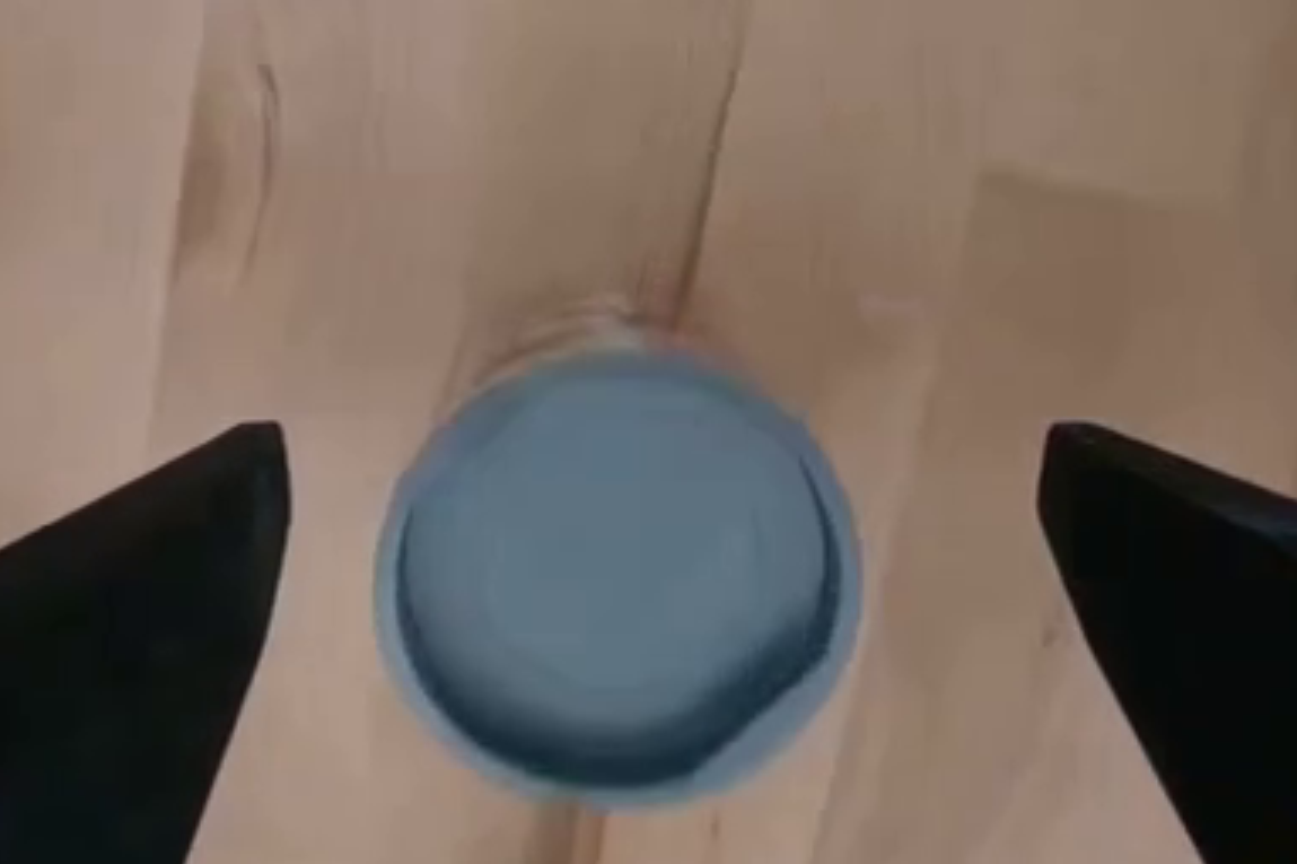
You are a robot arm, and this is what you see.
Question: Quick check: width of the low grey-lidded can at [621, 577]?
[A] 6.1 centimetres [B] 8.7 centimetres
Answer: A

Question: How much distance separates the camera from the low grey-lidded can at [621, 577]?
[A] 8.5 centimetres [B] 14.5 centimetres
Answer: B

